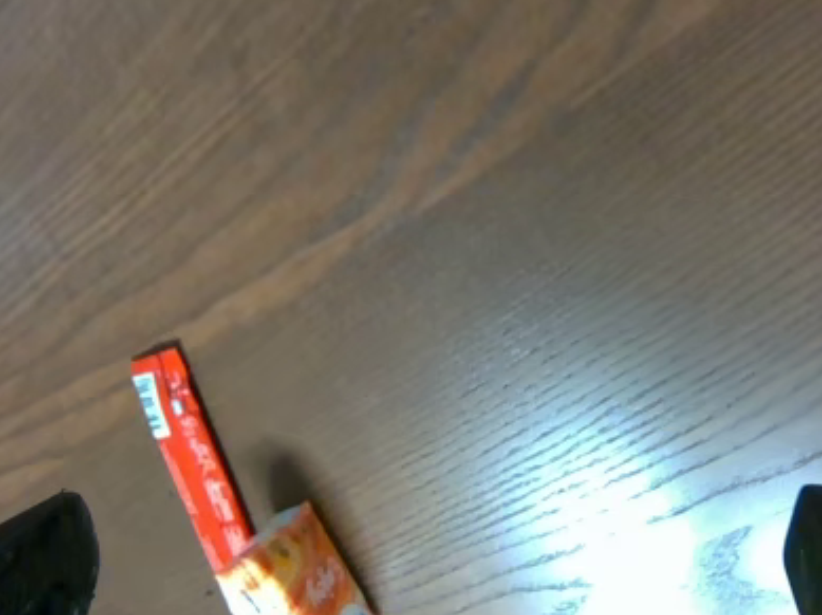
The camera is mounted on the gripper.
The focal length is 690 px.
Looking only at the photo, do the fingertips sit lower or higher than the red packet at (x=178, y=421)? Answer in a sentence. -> In the photo, the fingertips appear lower than the red packet at (x=178, y=421).
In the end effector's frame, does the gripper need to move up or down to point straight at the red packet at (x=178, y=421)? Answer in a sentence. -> To aim directly at the red packet at (x=178, y=421), the end effector must shift, in its own frame, down.
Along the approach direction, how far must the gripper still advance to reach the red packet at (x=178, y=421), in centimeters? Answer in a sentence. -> In the pointing direction, the distance still to close between the jaws and the red packet at (x=178, y=421) is 21.0 centimetres.
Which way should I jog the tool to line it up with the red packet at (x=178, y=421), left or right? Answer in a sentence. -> Aligning the TCP with the red packet at (x=178, y=421) requires a shift to the left.
